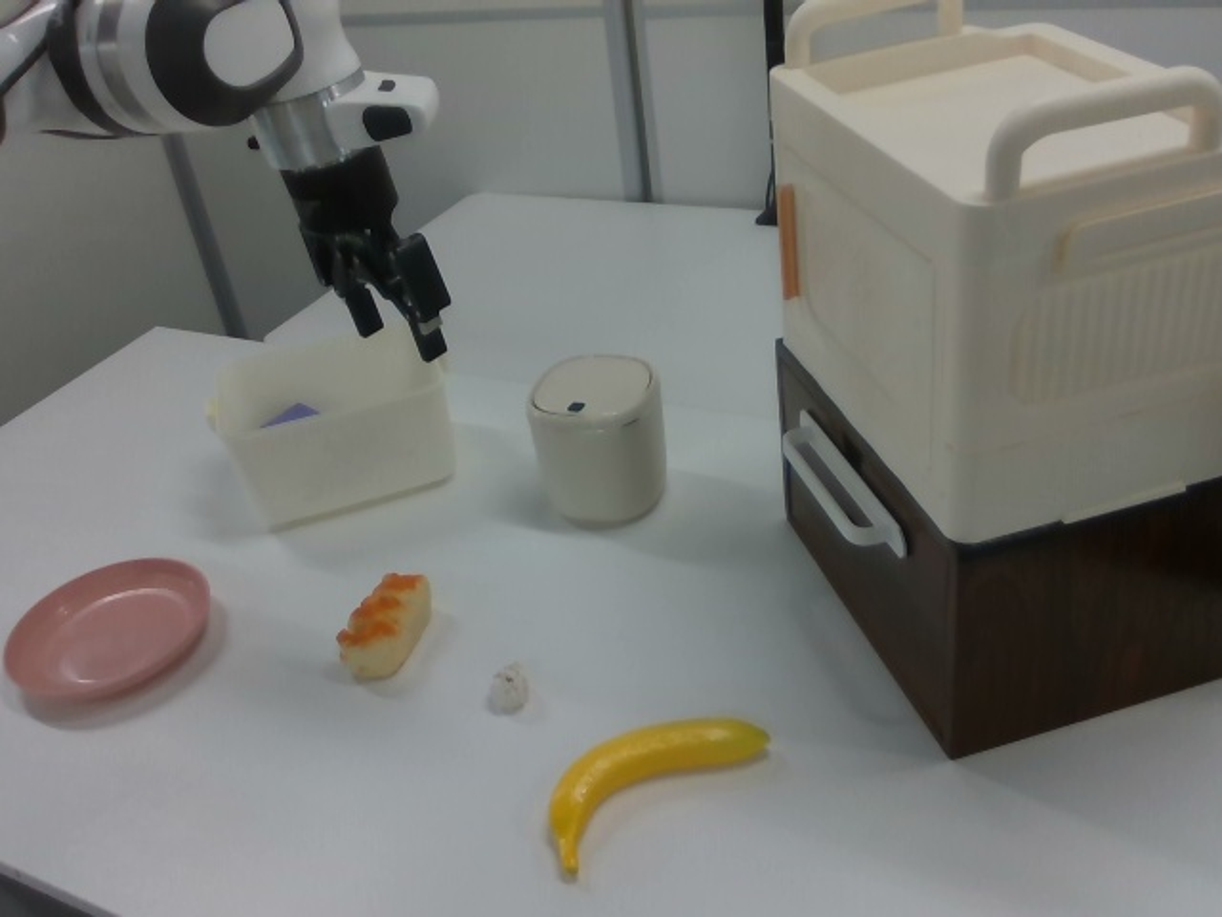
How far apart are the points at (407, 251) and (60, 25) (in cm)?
25.8
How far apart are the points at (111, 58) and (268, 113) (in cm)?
11.6
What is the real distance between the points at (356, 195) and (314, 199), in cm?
3.0
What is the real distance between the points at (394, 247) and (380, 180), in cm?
5.4
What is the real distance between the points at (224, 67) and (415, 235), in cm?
18.5
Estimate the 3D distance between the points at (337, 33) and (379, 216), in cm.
12.8
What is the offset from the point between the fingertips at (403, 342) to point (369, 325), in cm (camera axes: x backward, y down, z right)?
-2.4, -1.7, -3.3
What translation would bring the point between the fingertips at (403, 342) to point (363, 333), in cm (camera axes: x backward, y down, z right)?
-2.3, -1.0, -3.7
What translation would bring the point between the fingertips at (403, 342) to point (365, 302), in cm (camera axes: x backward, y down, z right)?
-1.6, -3.5, -3.4
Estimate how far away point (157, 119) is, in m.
0.722
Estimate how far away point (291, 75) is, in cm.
77.3
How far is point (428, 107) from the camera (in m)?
0.815
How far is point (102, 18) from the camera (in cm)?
70.0
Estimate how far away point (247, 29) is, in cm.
71.2
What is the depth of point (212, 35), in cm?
69.4
